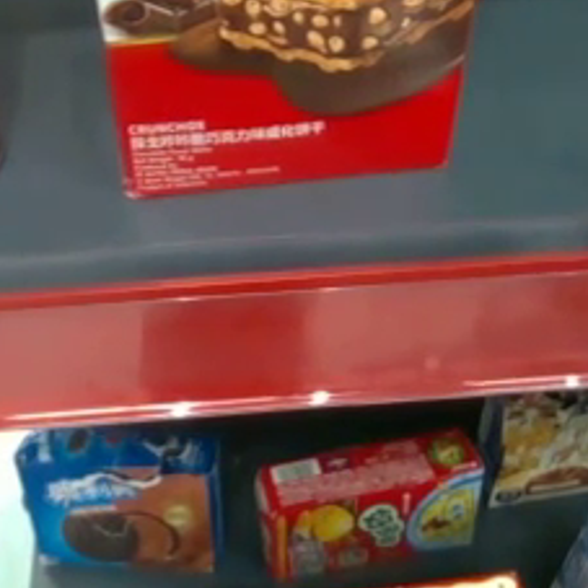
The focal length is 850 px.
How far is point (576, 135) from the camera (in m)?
0.261
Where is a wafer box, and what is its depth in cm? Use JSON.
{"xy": [286, 42], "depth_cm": 21.9}
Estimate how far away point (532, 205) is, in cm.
24.0
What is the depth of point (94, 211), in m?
0.250
